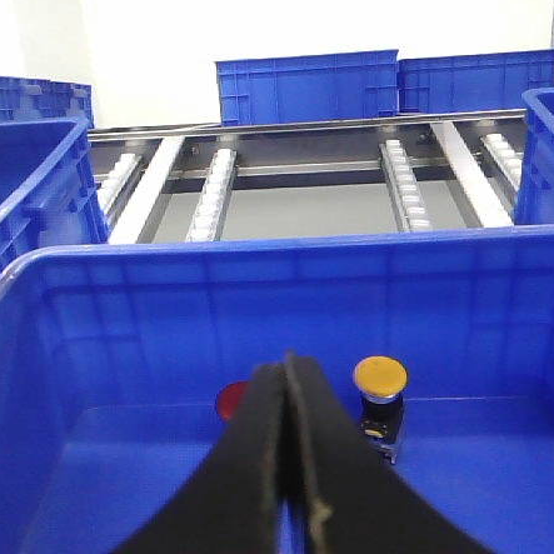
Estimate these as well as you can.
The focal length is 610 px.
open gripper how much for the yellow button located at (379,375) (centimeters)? 3.7 cm
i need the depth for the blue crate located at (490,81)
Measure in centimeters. 163.3 cm
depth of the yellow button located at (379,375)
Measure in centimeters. 44.2 cm
